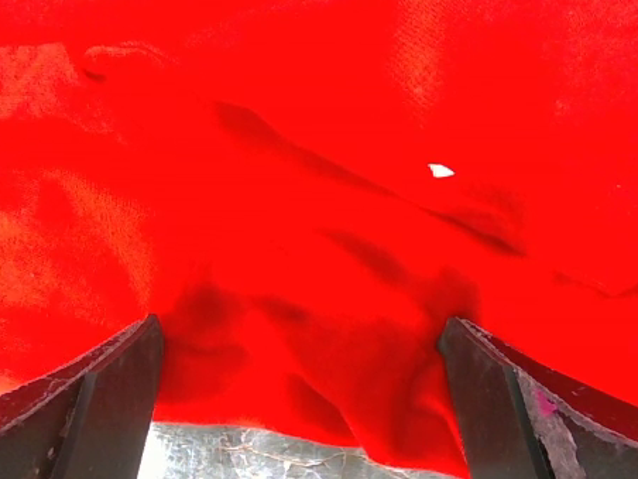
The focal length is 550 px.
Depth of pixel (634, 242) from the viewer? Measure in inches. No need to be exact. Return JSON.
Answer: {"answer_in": 5}
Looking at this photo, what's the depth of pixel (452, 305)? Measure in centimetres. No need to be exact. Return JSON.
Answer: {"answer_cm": 15}
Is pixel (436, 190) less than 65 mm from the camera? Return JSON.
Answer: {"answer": false}
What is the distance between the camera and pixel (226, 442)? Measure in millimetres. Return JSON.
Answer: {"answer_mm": 155}
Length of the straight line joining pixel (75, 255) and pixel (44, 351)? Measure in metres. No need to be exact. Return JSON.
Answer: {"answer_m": 0.03}
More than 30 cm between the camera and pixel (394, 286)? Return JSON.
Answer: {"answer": false}
